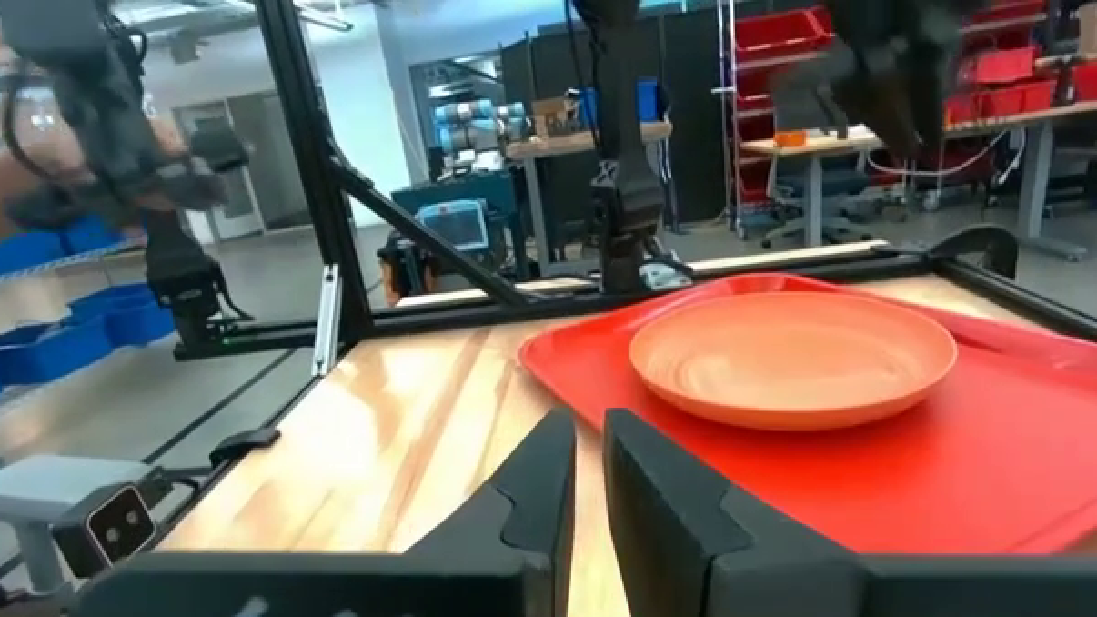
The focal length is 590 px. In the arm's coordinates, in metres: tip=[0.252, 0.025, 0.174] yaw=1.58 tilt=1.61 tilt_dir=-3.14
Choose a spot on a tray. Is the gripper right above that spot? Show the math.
Tray: at (968, 479)
Spot straight below the gripper: below the picture
Error right in the picture: about 0.224 m
Error up in the picture: about 0.201 m
Picture right, in the arm's axes = (cos(yaw), sin(yaw)) = (cos(1.58), sin(1.58)) = (-0.009, 1.000)
Picture up, in the arm's axes = (-sin(yaw), cos(yaw)) = (-1.000, -0.009)
Move = error right * picture right + error up * picture up = 0.224 * (-0.009, 1.000) + 0.201 * (-1.000, -0.009) = (-0.203, 0.222) m
Target = tip + move = (0.252, 0.025) + (-0.203, 0.222) = (0.049, 0.247) m
Length of the move = sqrt((-0.203)^2 + 0.222^2) = 0.301 m
Lined up (within 0.02 m)? 0.301 >= 0.02, so no
